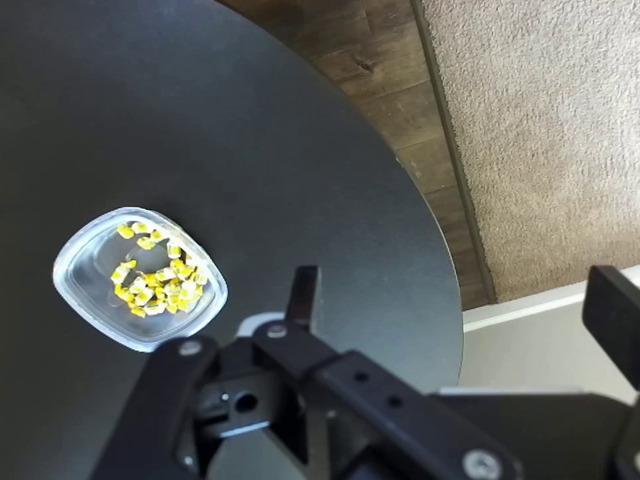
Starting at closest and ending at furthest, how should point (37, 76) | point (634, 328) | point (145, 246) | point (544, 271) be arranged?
point (634, 328) < point (37, 76) < point (145, 246) < point (544, 271)

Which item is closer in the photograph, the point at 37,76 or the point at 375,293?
the point at 37,76

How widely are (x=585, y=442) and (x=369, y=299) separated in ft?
1.923

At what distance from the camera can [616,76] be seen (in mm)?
1214

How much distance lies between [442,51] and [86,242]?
98.8 centimetres

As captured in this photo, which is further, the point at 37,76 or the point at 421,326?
the point at 421,326

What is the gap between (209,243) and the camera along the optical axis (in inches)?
25.07

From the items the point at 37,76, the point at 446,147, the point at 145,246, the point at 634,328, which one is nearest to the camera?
the point at 634,328

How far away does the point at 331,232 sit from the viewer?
2.026ft

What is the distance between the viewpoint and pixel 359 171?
57.6 cm

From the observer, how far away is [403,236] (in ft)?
2.019

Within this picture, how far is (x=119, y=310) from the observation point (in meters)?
0.653

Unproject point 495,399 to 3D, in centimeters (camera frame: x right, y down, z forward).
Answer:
(3.5, 3.1, 9.4)

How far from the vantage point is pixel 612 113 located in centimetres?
126.2

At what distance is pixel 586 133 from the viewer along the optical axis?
129.2 cm

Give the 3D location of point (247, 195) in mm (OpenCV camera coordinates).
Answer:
(-87, -53, 600)

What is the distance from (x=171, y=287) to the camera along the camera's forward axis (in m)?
0.646

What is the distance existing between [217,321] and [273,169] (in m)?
0.244

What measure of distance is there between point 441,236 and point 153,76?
37.9 cm

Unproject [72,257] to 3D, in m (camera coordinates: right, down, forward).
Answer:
(-0.285, 0.020, 0.595)

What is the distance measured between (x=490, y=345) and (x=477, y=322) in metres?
0.112

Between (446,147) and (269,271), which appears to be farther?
(446,147)

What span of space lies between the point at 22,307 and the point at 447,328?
0.585 meters
